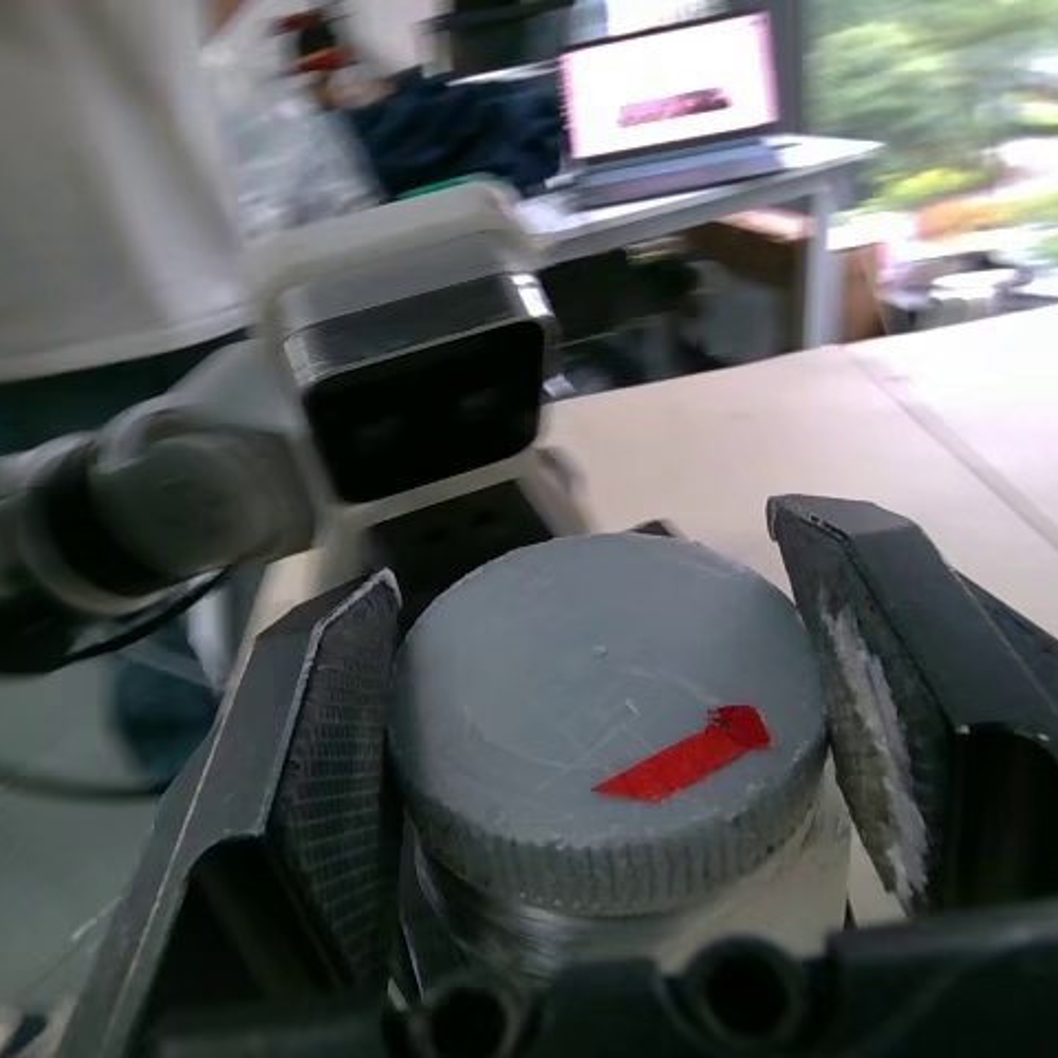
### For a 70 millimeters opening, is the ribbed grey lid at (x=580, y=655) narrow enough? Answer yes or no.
yes

